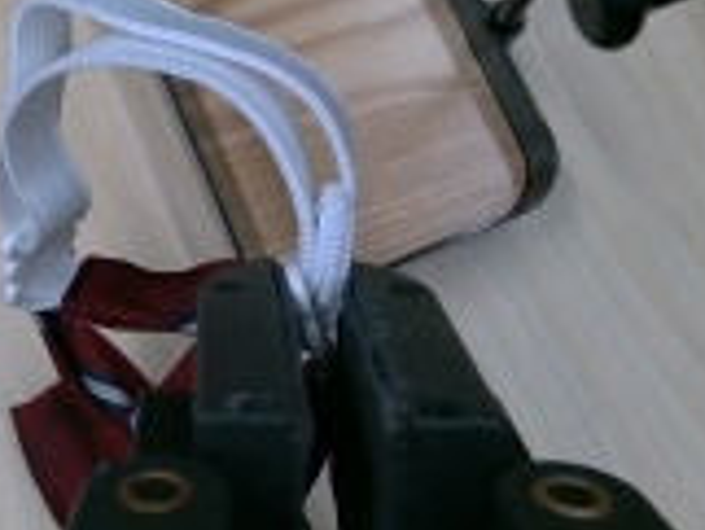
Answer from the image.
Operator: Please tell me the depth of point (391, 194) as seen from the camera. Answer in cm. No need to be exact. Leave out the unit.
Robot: 30
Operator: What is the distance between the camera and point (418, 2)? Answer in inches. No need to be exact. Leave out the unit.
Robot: 12
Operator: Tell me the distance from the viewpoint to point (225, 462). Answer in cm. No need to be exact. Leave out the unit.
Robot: 8
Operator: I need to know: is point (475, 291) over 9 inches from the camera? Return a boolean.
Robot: true
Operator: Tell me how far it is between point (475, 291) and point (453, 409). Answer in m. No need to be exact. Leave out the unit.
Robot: 0.23
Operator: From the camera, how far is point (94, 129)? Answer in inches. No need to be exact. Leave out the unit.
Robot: 12
